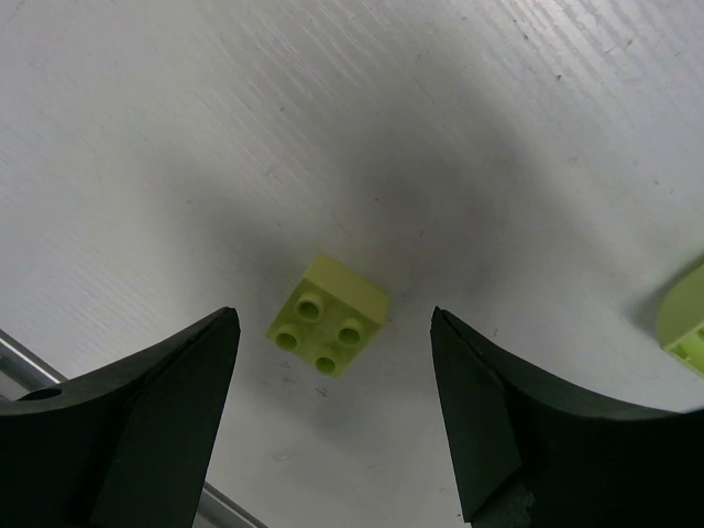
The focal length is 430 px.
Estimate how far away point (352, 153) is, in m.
0.136
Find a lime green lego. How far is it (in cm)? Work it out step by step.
Location: (330, 325)
Edges: (303, 360), (358, 275)
Span in the image = √((358 - 303)² + (360 - 275)²) = 101 px
True span ≈ 3.6 cm
Distance from the camera = focal length × true span / span in the image = 430 × 3.6 / 101 = 15.3 cm
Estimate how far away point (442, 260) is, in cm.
14.8
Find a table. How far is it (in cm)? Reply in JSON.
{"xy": [495, 110], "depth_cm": 12.3}
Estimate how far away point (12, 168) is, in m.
0.164
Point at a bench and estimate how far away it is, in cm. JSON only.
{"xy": [495, 132], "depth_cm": 12.5}
